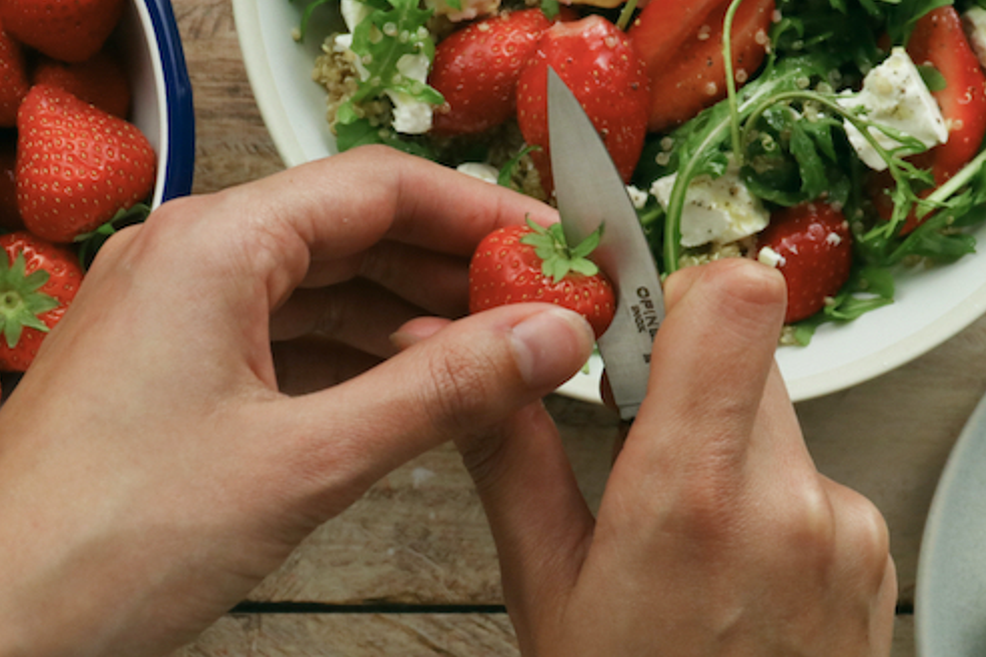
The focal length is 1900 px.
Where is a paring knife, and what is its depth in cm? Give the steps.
Location: (616, 245)
Endpoints: (552, 69), (640, 405)
Size in pixels = √((640 − 552)² + (405 − 69)²) = 347 px
Physical size ≈ 7.4 cm
Depth = focal length × physical size / size in pixels = 1900 × 7.4 / 347 = 40.5 cm
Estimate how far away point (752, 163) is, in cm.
47.0
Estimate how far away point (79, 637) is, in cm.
38.4
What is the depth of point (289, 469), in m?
0.375
